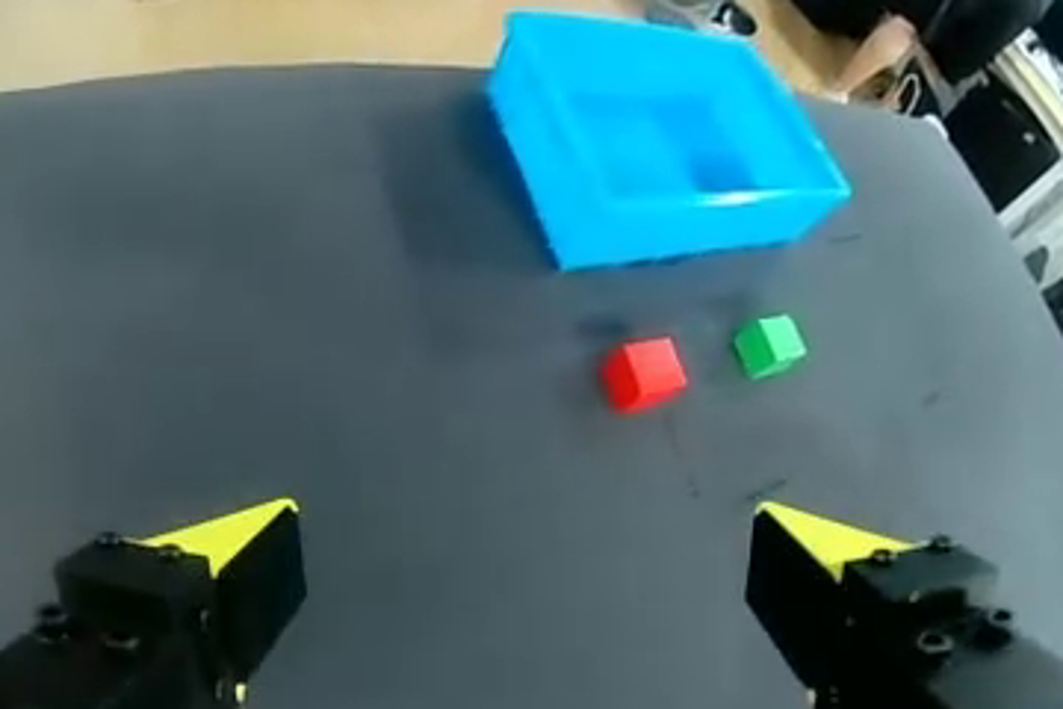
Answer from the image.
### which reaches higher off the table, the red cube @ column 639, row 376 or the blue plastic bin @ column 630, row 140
The blue plastic bin

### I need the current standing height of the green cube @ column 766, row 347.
About 2.9 centimeters

